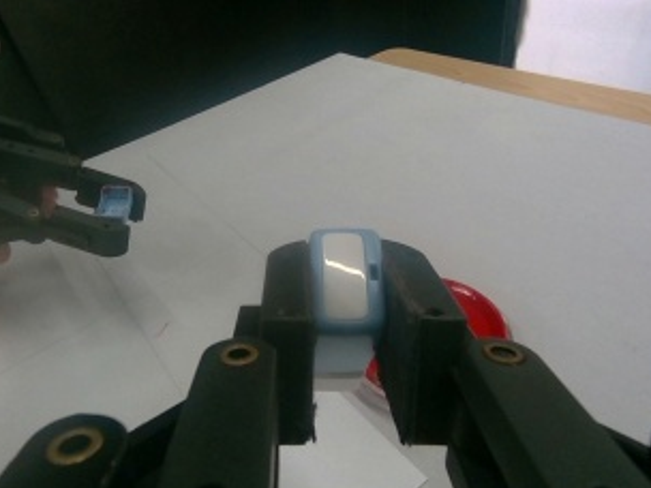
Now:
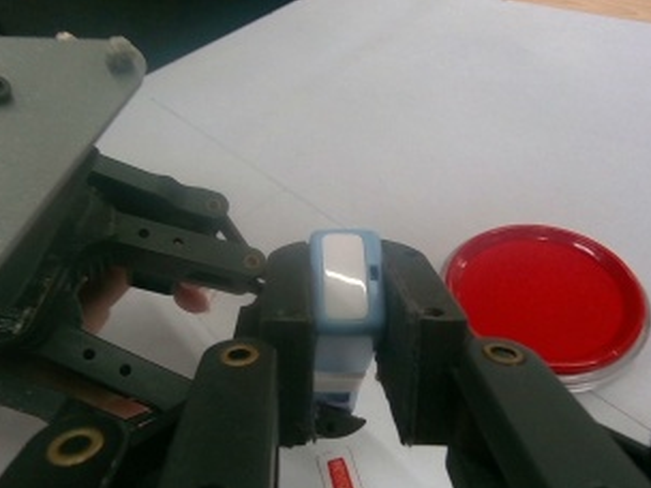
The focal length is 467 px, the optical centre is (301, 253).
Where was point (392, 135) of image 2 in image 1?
[343, 196]
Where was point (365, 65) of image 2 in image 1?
[333, 134]
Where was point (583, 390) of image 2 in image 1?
hidden
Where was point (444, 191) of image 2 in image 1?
hidden
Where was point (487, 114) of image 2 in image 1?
[426, 182]
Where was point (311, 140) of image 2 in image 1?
[274, 197]
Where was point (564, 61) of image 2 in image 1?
[501, 138]
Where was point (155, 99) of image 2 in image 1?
[151, 156]
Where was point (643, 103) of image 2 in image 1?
[559, 178]
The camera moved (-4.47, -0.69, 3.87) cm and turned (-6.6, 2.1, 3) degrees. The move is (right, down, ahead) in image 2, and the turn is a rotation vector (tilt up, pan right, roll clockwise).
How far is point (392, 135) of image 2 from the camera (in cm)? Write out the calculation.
Match in image 1: (343, 196)
Lens distortion: small
Corrected for the turn = (343, 196) rotated by (6.6, -2.1, -3) degrees = (322, 139)
Shift in x = 322 - 392 = -70 px
Pixels from centre = 322 - 301 = 21 px
Depth = (focal length * move right - pixels from centre * move ahead) / shift = (467 * (-4.47) - 21 * 3.87) / (-70) = (-2087.49 - 81.27) / (-70) = -2168.76 / (-70) = 31.0 cm
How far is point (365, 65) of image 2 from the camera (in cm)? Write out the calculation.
Match in image 1: (333, 134)
Lens distortion: small
Corrected for the turn = (333, 134) rotated by (6.6, -2.1, -3) degrees = (309, 74)
Shift in x = 309 - 365 = -56 px
Pixels from centre = 309 - 301 = 8 px
Depth = (focal length * move right - pixels from centre * move ahead) / shift = (467 * (-4.47) - 8 * 3.87) / (-56) = (-2087.49 - 30.96) / (-56) = -2118.45 / (-56) = 37.8 cm
